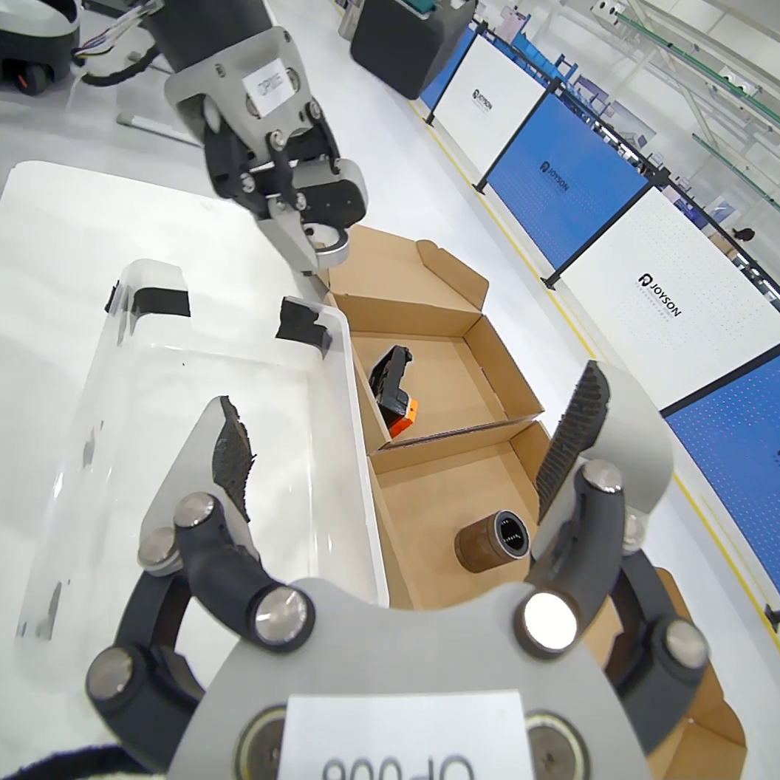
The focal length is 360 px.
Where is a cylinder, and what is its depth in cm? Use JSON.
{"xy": [492, 543], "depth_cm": 36.5}
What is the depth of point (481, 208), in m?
3.22
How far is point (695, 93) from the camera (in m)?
3.50
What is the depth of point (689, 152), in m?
3.53
